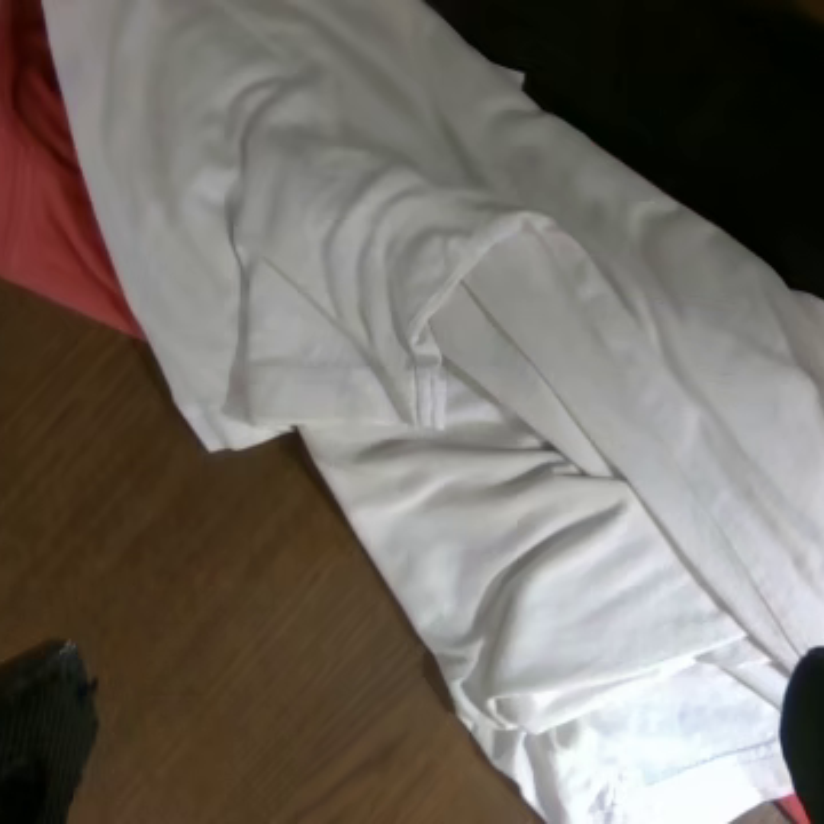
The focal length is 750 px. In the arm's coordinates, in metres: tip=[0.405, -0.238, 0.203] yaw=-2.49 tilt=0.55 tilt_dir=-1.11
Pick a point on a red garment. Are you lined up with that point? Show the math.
Red garment: at (28, 239)
Where the gripper would land: (379, 554)
Error right in the image ≈ -0.140 m
Error up in the image ≈ 0.122 m
Image right, in the arm's axes = (cos(yaw), sin(yaw)) = (cos(-2.49), sin(-2.49)) = (-0.795, -0.606)
Image up, in the arm's axes = (-sin(yaw), cos(yaw)) = (0.606, -0.795)
Move = error right * image right + error up * image up = -0.140 * (-0.795, -0.606) + 0.122 * (0.606, -0.795) = (0.185, -0.012) m
Goal = tip + move = (0.405, -0.238) + (0.185, -0.012) = (0.590, -0.250) m
Length of the move = sqrt(0.185^2 + (-0.012)^2) = 0.185 m
Lined up (within 0.02 m)? 0.185 >= 0.02, so no
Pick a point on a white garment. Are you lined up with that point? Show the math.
White garment: at (664, 495)
Where the gripper would land: (379, 554)
Error right in the image ≈ 0.105 m
Error up in the image ≈ 0.026 m
Image right, in the arm's axes = (cos(yaw), sin(yaw)) = (cos(-2.49), sin(-2.49)) = (-0.795, -0.606)
Image up, in the arm's axes = (-sin(yaw), cos(yaw)) = (0.606, -0.795)
Move = error right * image right + error up * image up = 0.105 * (-0.795, -0.606) + 0.026 * (0.606, -0.795) = (-0.068, -0.084) m
Goal = tip + move = (0.405, -0.238) + (-0.068, -0.084) = (0.337, -0.322) m
Length of the move = sqrt((-0.068)^2 + (-0.084)^2) = 0.108 m
Lined up (within 0.02 m)? 0.108 >= 0.02, so no
